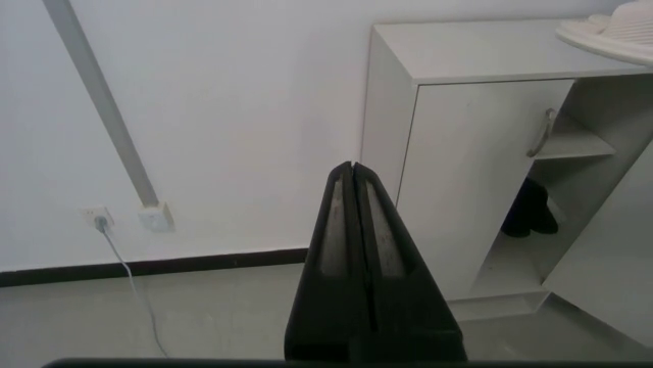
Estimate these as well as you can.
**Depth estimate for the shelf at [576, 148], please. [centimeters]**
72.2

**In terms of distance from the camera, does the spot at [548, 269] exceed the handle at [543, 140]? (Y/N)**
Y

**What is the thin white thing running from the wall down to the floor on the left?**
A power cord

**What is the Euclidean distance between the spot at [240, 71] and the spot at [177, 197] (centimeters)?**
42.0

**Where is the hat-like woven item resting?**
It is on top of the white cabinet.

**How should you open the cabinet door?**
Grip the handle and pull gently.

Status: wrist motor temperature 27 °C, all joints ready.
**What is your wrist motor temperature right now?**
My wrist motor temperature is 27 °C.

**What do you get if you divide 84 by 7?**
12

